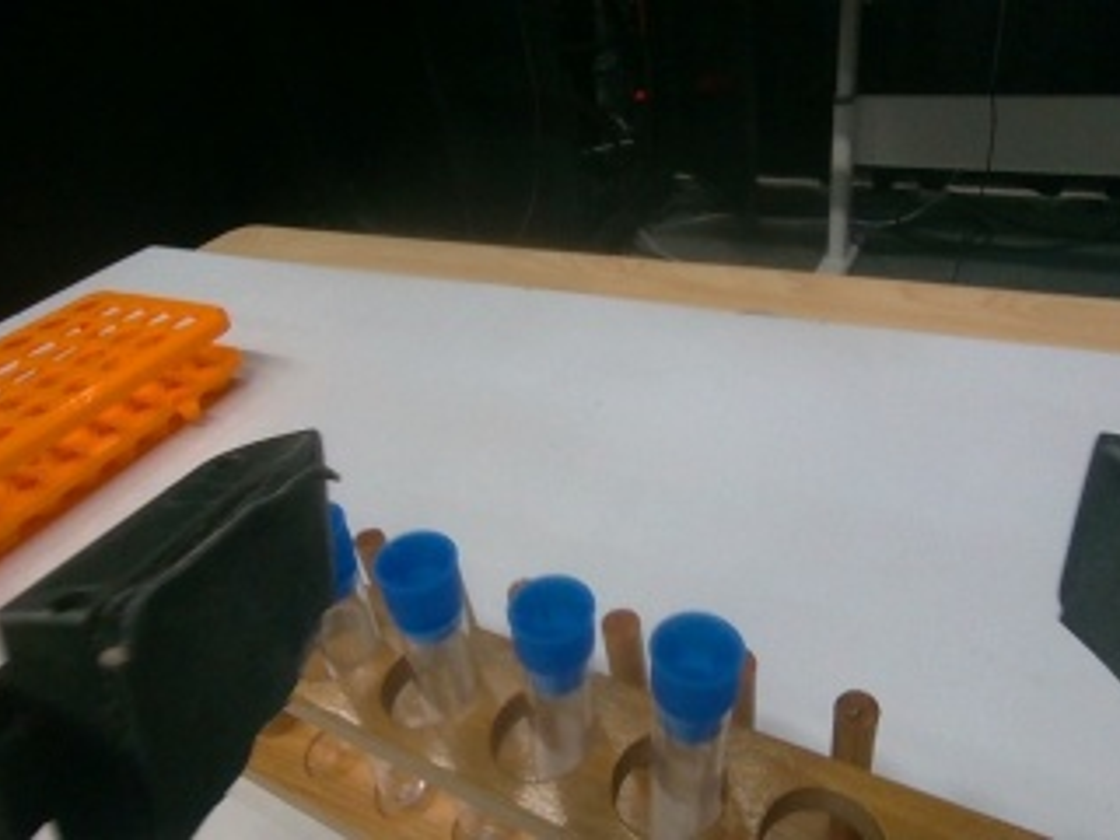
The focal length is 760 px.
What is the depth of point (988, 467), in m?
0.331
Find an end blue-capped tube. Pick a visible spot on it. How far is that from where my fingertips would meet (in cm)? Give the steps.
Where the fingertips would meet: pixel (678, 463), depth ~ 11.2 cm
End blue-capped tube: pixel (414, 568), depth ~ 15.3 cm
Forward = object depth - fingertip depth = 15.3 - 11.2 = 4.1 cm
Right of the fingertips ~ -5.0 cm
Down from the fingertips ~ 2.4 cm
Distance = sqrt(forward**2 + right**2 + down**2) = sqrt(4.1**2 + (-5.0)**2 + 2.4**2) = 6.9 cm
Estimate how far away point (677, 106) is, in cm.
218.3
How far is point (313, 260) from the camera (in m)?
0.651
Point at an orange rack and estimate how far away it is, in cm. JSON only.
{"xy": [33, 414], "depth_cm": 37.5}
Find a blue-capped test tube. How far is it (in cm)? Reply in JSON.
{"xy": [694, 638], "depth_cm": 13.3}
